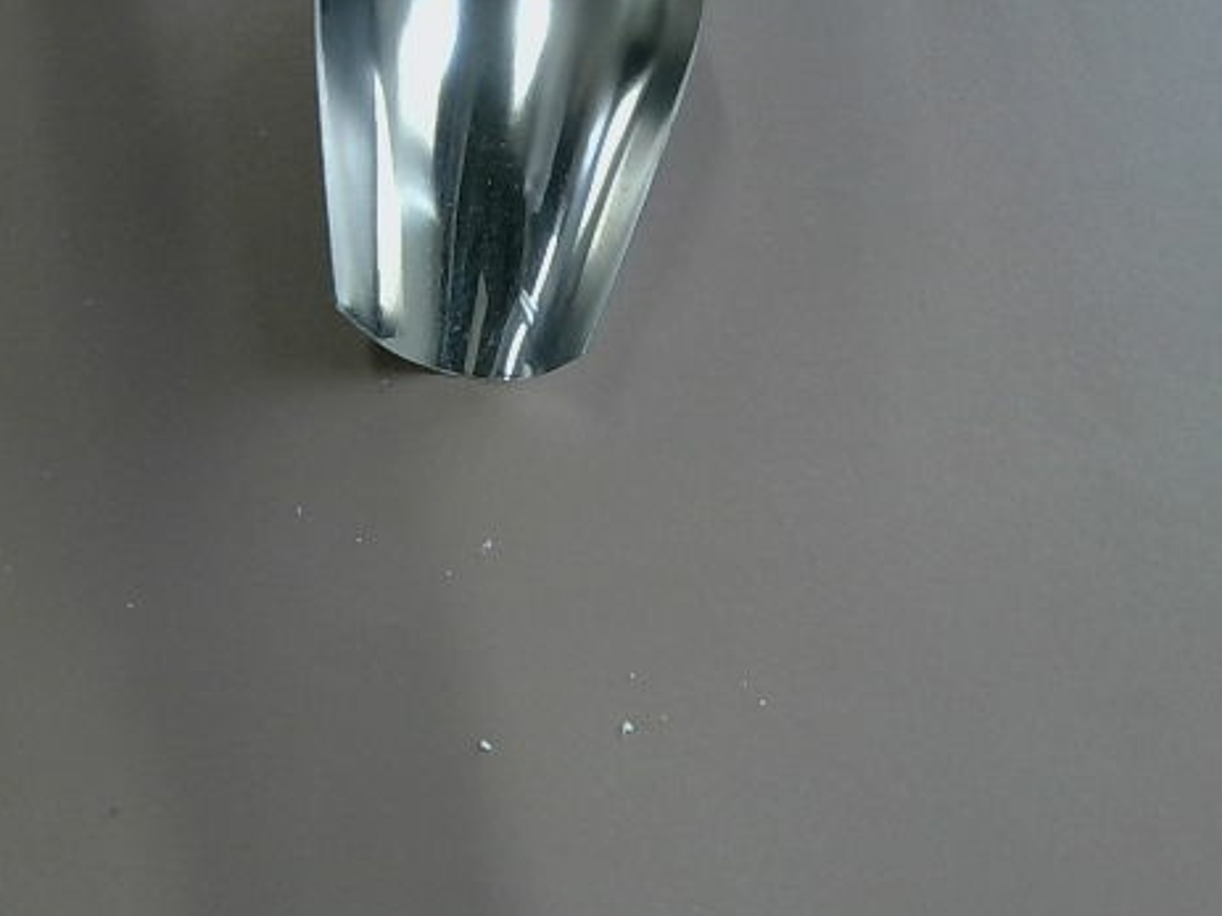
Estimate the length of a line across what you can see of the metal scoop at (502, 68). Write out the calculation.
Real span: about 9.1 cm
Opposite edges: (321, 60), (684, 78)
Span in pixels = sqrt((684 - 321)^2 + (78 - 60)^2) = 363 px
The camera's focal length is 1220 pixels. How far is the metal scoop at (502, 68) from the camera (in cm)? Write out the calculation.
Distance from the camera = focal length * real span / span in pixels = 1220 * 9.1 / 363 = 30.6 cm
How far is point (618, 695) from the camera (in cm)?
33.7
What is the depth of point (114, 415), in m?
0.342
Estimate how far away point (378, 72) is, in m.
0.310
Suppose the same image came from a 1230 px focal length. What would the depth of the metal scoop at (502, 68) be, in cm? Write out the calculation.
Distance from the camera = focal length * real span / span in pixels = 1230 * 9.1 / 363 = 30.8 cm
